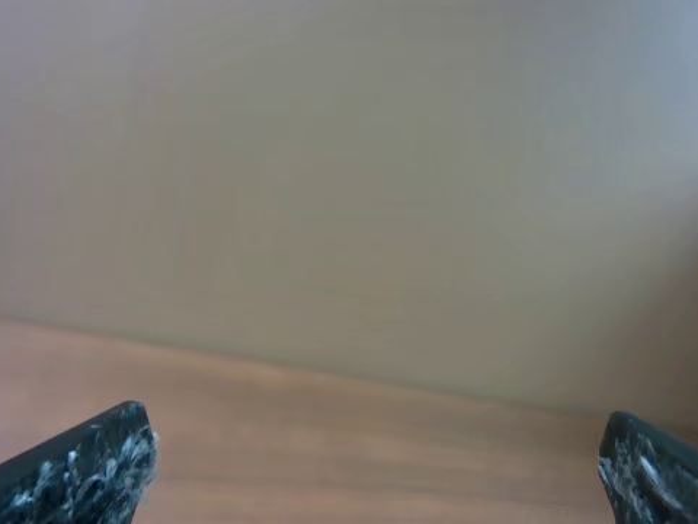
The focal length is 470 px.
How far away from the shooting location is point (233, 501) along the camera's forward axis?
406 mm

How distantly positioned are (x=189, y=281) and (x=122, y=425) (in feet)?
1.83

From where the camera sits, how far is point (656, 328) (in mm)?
801

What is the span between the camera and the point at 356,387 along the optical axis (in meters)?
0.67

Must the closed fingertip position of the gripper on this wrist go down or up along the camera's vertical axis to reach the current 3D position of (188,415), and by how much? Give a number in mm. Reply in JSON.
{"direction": "down", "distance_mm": 127}

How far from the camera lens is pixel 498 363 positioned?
2.473 feet

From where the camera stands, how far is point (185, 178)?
58.5 cm

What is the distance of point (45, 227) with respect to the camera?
0.57 meters

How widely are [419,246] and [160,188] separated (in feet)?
1.13

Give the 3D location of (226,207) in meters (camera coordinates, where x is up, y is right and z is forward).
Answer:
(0.068, -0.153, 0.604)

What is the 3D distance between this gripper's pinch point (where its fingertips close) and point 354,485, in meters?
0.42

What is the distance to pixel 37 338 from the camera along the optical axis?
566mm

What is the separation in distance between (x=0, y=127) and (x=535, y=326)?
0.76m

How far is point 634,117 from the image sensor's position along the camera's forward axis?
2.222 feet

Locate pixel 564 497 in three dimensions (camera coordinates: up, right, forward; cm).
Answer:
(-28.4, 26.0, 54.7)

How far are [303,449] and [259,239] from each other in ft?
0.87

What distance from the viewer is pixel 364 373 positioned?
710 mm

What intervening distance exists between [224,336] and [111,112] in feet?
1.00

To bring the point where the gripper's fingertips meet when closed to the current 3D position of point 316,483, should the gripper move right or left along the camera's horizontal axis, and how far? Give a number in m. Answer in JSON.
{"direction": "left", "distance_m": 0.037}

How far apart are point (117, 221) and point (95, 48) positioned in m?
0.19

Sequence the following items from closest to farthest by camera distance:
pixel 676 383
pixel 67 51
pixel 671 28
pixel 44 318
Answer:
pixel 67 51 → pixel 44 318 → pixel 671 28 → pixel 676 383

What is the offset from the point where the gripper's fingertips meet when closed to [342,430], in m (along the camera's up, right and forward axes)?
(-0.164, -0.013, 0.461)

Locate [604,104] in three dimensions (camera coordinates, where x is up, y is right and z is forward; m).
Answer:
(0.231, 0.374, 0.662)

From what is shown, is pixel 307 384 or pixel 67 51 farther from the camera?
pixel 307 384

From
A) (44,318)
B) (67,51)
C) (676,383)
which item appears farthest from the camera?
(676,383)
